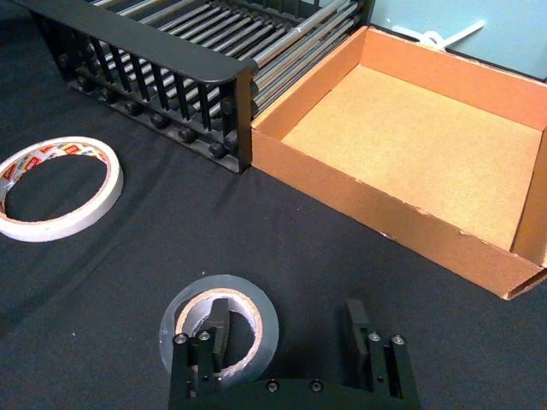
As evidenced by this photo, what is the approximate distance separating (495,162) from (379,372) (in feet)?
0.74

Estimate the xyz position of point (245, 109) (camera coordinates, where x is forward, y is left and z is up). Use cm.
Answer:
(22.3, 2.0, 6.7)

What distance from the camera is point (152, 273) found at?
0.686ft

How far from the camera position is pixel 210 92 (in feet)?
0.95

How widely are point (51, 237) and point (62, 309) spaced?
53 mm

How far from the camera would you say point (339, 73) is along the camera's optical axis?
0.34 meters

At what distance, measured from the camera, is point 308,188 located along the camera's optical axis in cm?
24.7

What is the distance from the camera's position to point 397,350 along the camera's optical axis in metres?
0.15

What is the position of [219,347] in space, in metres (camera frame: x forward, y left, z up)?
(0.154, 0.026, -0.063)

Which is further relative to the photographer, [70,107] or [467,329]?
[70,107]

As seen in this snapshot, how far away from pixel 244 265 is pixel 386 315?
3.60 inches

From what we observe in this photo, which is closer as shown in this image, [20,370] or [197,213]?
[20,370]

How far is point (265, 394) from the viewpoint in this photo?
11.6cm

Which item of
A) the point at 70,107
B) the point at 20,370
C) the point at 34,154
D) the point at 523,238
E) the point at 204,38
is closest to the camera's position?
the point at 20,370

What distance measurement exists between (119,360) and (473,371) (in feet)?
0.62

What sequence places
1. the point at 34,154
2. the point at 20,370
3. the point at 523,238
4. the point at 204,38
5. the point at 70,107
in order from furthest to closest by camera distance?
the point at 204,38 → the point at 70,107 → the point at 34,154 → the point at 523,238 → the point at 20,370

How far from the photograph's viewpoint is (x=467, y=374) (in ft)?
0.59

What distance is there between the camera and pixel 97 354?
0.18 meters

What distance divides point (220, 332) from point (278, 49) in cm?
18.9

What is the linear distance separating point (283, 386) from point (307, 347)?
69 mm

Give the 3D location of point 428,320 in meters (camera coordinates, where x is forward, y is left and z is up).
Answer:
(0.196, -0.090, -0.065)

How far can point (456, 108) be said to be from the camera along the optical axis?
0.33 m
